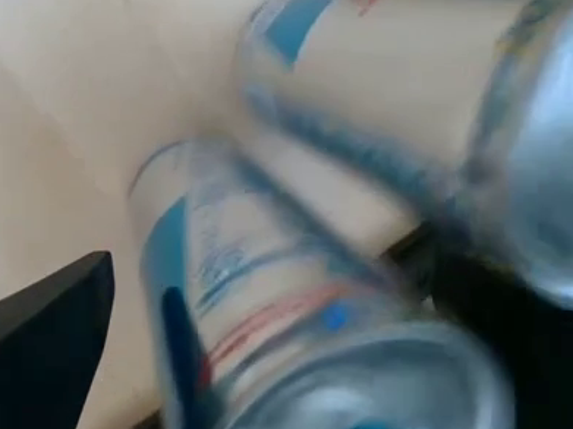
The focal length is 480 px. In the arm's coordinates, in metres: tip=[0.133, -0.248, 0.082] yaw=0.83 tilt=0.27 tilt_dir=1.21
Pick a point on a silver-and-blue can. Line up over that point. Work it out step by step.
Silver-and-blue can: at (315, 372)
Spot straight below the gripper: (274, 283)
Error right in the picture ~ -0.010 m, after correcting for the viewing angle (in raw pixels, the point is right of the landing spot)
Error up in the picture ~ 0.008 m, after correcting for the viewing angle (in raw pixels, the point is below the landing spot)
Picture right, in the arm's axes = (cos(yaw), sin(yaw)) = (cos(0.83), sin(0.83)) = (0.675, 0.738)
Picture up, in the arm's axes = (-sin(yaw), cos(yaw)) = (-0.738, 0.675)
Move = error right * picture right + error up * picture up = -0.010 * (0.675, 0.738) + 0.008 * (-0.738, 0.675) = (-0.013, -0.002) m
New position = tip + move = (0.133, -0.248) + (-0.013, -0.002) = (0.120, -0.250) m
Length of the move = sqrt((-0.013)**2 + (-0.002)**2) = 0.013 m
Lined up to begin with (within 0.02 m)? 0.013 < 0.02, so yes
